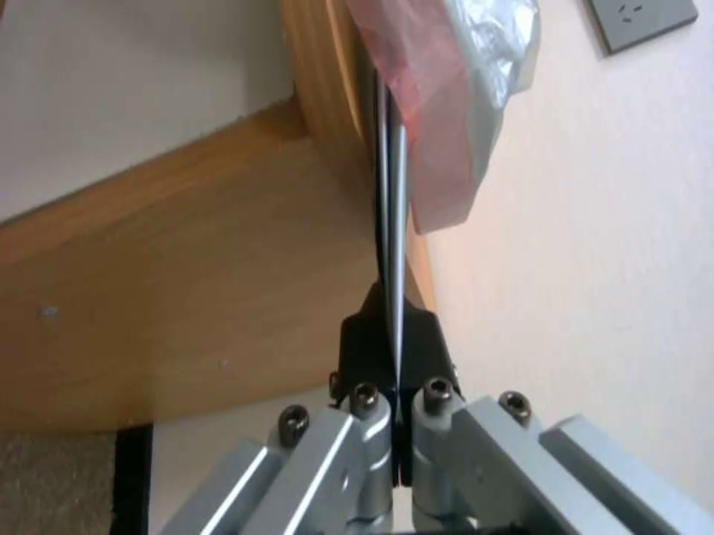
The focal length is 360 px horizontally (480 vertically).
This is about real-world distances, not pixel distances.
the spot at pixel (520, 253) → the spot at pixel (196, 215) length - 13.7 inches
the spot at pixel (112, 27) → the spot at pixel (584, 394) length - 16.1 inches
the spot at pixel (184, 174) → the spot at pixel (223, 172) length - 0.6 inches
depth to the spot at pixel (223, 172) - 4.8 inches
